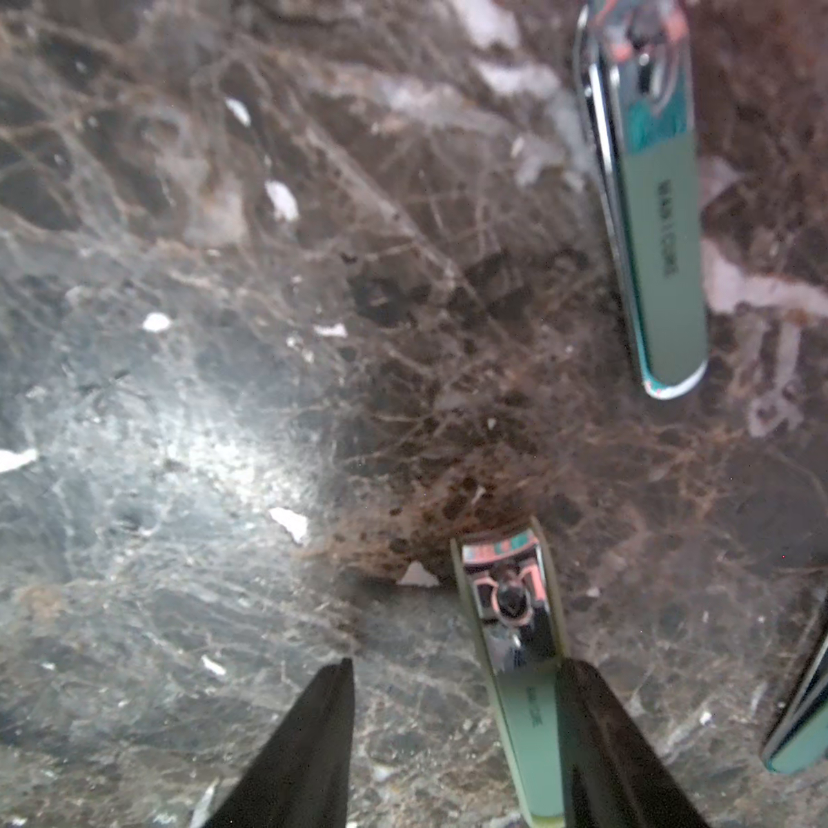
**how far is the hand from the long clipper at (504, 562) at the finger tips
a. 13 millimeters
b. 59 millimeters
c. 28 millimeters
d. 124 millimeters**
c

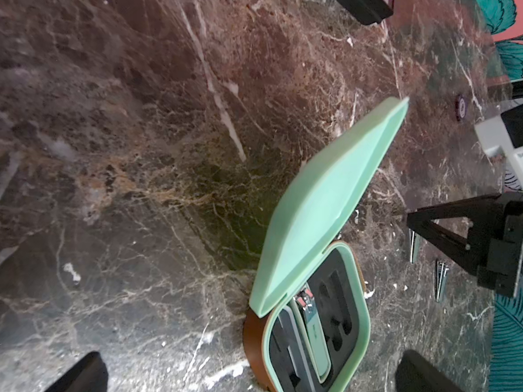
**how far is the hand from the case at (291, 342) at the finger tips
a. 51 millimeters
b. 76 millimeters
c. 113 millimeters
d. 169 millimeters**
c

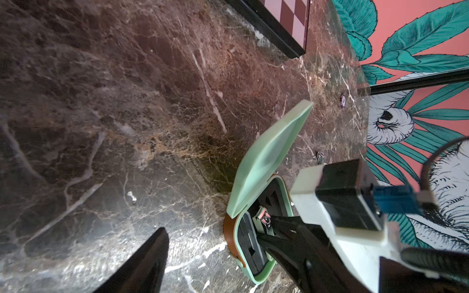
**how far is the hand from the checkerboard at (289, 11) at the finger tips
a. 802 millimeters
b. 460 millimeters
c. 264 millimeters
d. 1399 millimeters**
c

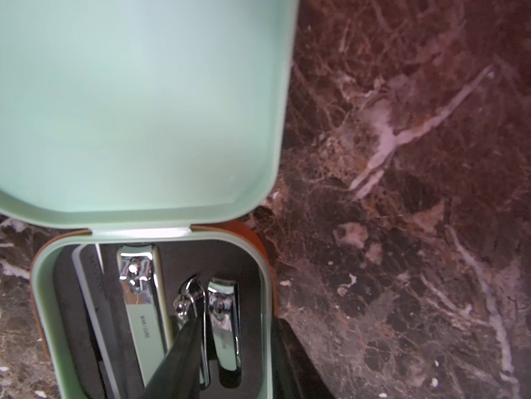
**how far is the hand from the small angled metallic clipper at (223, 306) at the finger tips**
11 millimeters

